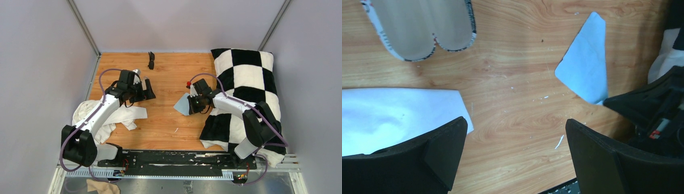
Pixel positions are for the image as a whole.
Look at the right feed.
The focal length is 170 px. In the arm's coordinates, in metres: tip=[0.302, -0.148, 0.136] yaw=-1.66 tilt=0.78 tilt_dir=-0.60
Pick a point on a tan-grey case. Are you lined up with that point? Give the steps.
Tan-grey case: at (423, 28)
Spot straight below the gripper: (480, 94)
Error right in the picture ≈ -0.069 m
Error up in the picture ≈ 0.086 m
Picture right, in the arm's axes = (cos(yaw), sin(yaw)) = (cos(-1.66), sin(-1.66)) = (-0.089, -0.996)
Picture up, in the arm's axes = (-sin(yaw), cos(yaw)) = (0.996, -0.089)
Move = error right × picture right + error up × picture up = -0.069 × (-0.089, -0.996) + 0.086 × (0.996, -0.089) = (0.092, 0.061) m
New position = tip + move = (0.302, -0.148) + (0.092, 0.061) = (0.394, -0.087) m
Distance to move = √(0.092² + 0.061²) = 0.110 m
Lined up (within 0.02 m)? 0.110 ≥ 0.02, so no
